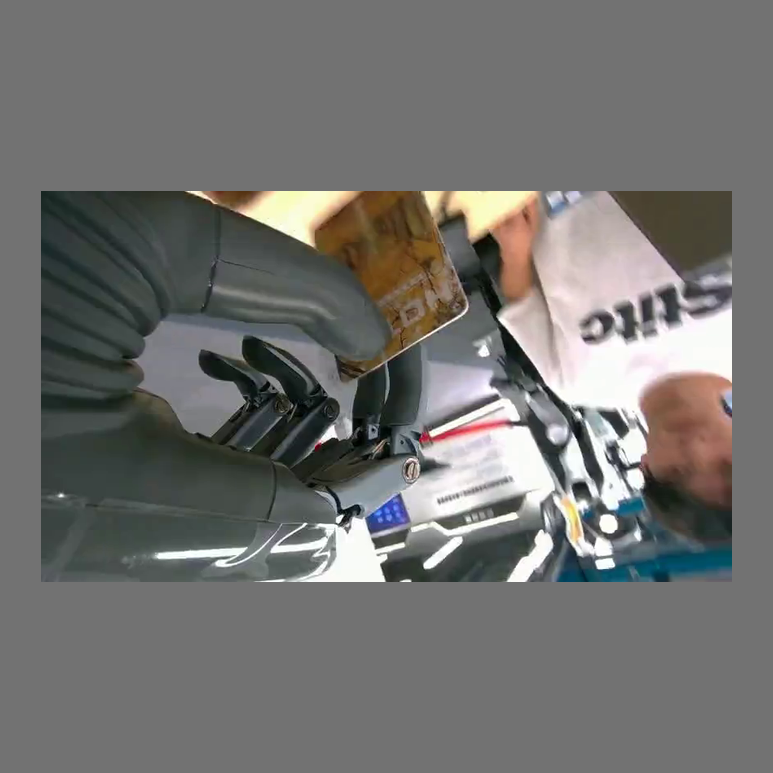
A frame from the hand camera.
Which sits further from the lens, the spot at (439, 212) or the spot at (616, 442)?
the spot at (616, 442)
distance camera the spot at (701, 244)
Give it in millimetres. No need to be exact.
approximately 168 millimetres
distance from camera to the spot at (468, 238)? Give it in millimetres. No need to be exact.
approximately 485 millimetres
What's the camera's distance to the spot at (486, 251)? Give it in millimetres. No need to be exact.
approximately 883 millimetres
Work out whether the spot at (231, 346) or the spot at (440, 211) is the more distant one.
the spot at (231, 346)
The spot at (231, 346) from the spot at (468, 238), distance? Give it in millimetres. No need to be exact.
approximately 1833 millimetres
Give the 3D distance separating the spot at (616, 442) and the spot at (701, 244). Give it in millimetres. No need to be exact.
approximately 4285 millimetres
